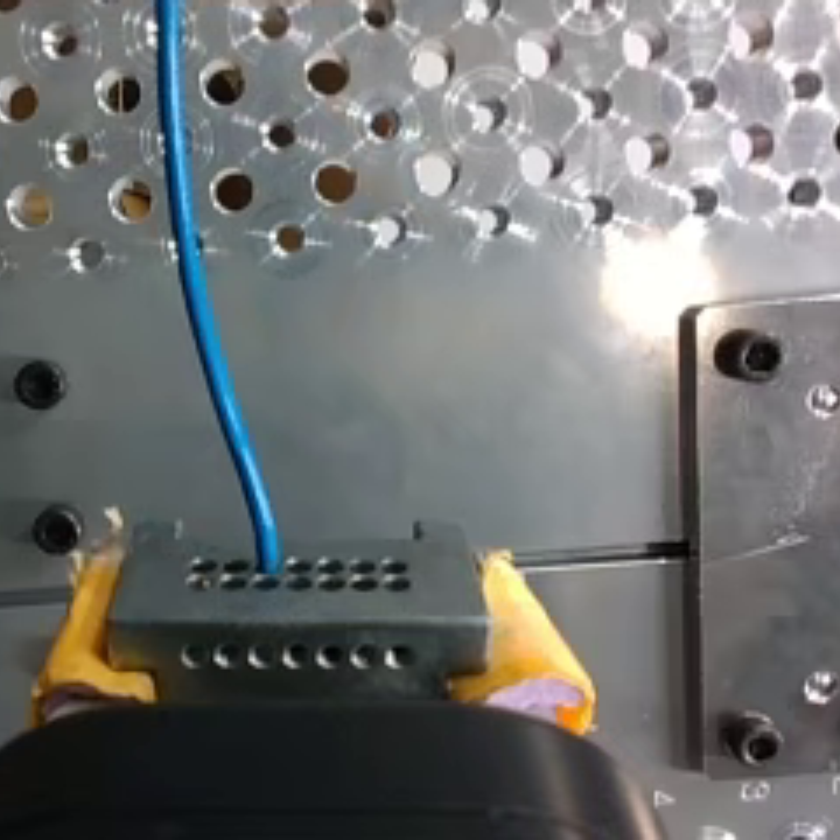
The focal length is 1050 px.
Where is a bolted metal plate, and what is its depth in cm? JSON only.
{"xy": [810, 526], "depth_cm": 21.3}
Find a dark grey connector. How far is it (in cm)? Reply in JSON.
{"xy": [299, 589], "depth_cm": 11.6}
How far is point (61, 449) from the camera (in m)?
0.21
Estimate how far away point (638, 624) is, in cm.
22.1
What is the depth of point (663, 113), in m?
0.20
